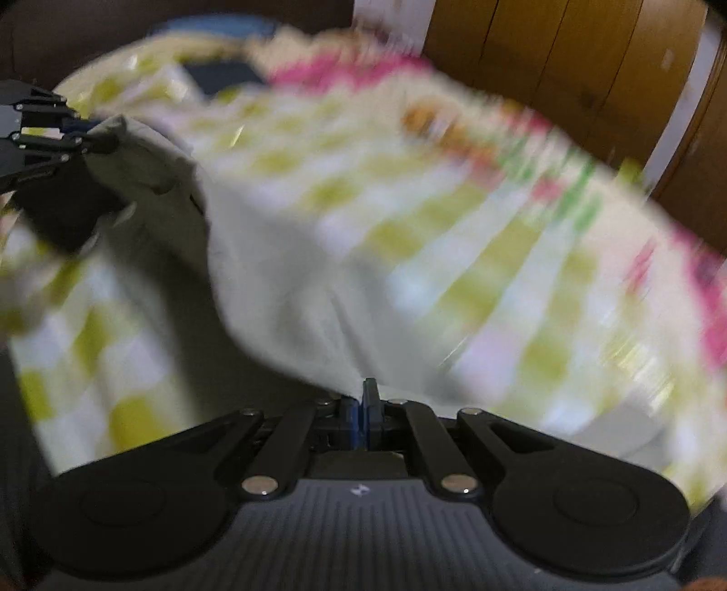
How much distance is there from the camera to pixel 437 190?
0.499 meters

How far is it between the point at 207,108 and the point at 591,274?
757 mm

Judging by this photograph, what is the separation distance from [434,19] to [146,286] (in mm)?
2495

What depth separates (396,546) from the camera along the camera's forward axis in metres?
0.041

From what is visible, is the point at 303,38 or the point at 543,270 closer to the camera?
the point at 543,270

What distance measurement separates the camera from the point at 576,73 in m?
1.338

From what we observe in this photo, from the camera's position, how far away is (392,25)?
124.0cm

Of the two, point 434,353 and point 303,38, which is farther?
point 303,38

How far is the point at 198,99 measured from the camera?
56.3 centimetres

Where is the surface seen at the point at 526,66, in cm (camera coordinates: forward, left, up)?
(151.8, -104.3, 148.4)

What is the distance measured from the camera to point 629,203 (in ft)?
2.252

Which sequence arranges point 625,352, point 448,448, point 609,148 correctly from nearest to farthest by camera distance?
point 448,448 → point 625,352 → point 609,148

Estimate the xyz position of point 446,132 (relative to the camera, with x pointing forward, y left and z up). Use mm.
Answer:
(651, -191, 376)

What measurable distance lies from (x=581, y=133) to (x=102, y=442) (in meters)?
2.390

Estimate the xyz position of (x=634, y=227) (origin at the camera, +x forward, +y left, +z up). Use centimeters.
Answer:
(59.1, -65.7, 18.4)

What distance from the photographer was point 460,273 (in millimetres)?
377

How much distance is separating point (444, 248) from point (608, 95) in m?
2.005

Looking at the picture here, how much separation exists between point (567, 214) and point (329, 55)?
2.704 ft

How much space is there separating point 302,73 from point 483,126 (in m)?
0.505

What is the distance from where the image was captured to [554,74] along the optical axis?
1.436 metres

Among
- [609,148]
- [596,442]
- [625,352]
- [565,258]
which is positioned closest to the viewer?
[596,442]

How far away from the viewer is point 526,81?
5.188ft

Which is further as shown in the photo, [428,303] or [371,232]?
[371,232]
